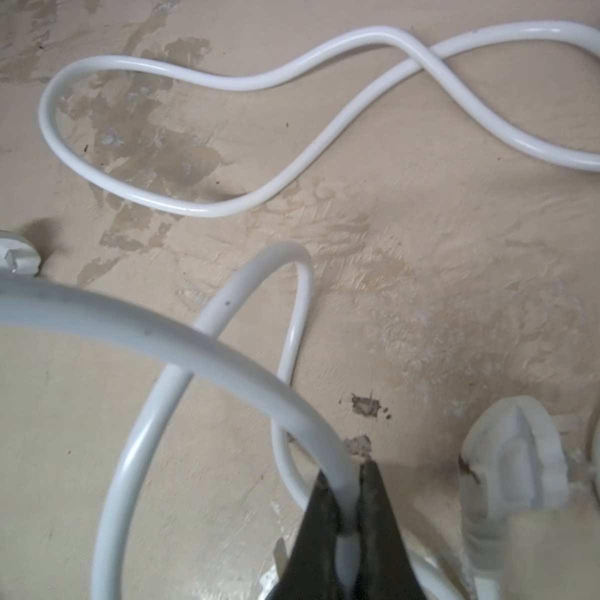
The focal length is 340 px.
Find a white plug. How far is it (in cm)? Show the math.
Position in the image: (516, 467)
Edges: (460, 500), (568, 495)
Size in pixels = √((568 − 460)² + (500 − 495)²) = 108 px
Actual size ≈ 3.4 cm
Distance from the camera = focal length × actual size / size in pixels = 340 × 3.4 / 108 = 10.7 cm
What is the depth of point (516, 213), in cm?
15.7
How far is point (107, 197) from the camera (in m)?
0.22
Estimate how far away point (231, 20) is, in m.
0.23
